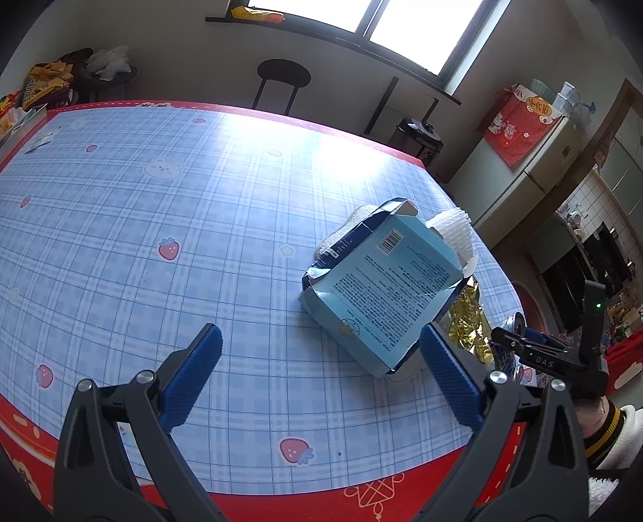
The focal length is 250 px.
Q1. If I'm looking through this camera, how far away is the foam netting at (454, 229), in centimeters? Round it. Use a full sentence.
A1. The camera sees the foam netting at (454, 229) at a depth of 27 centimetres.

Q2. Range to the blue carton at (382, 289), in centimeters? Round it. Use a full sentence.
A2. The blue carton at (382, 289) appears at a camera distance of 24 centimetres.

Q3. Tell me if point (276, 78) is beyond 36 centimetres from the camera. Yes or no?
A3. Yes.

